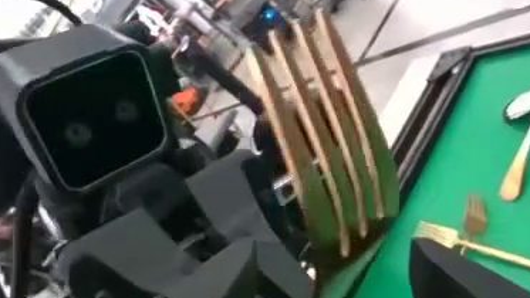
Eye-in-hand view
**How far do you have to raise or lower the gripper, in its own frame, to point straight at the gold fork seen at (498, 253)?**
Down: 17.9 cm.

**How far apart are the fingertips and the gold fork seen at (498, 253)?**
41.2 cm.

